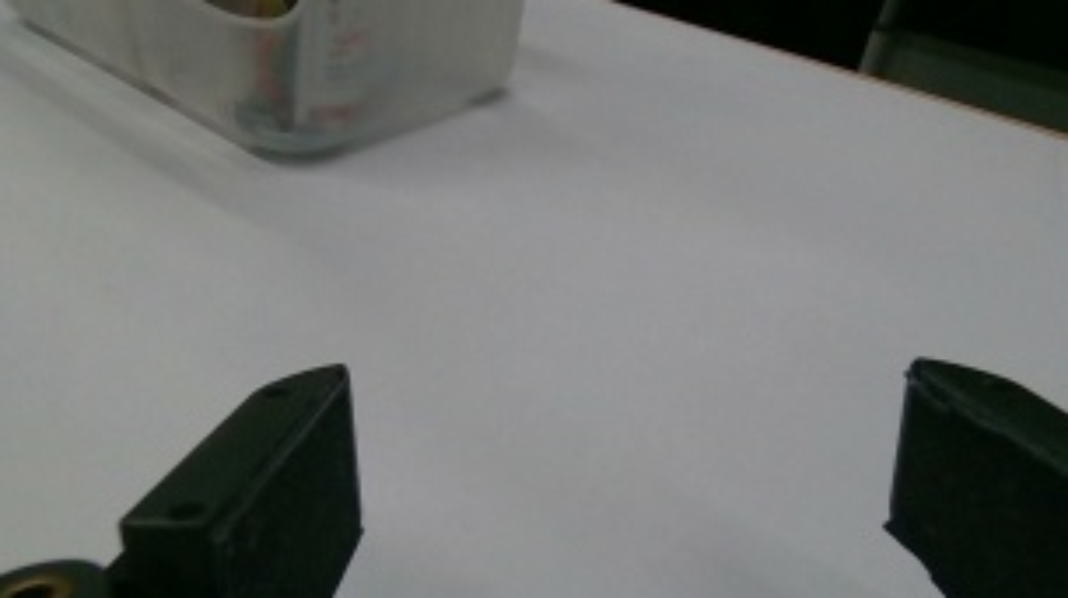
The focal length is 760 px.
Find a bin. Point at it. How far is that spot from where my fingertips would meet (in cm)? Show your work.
Where the fingertips would meet: at (622, 397), depth ~ 11.2 cm
Bin: at (295, 40), depth ~ 23.9 cm
Ahead = object depth - fingertip depth = 23.9 - 11.2 = 12.7 cm
Right of the fingertips ~ -9.3 cm
Down from the fingertips ~ -10.6 cm
Straight-line distance = sqrt(ahead**2 + right**2 + down**2) = sqrt(12.7**2 + (-9.3)**2 + (-10.6)**2) = 19.0 cm
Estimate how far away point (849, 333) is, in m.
0.23
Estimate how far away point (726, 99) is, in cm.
37.3
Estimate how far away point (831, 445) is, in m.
0.20
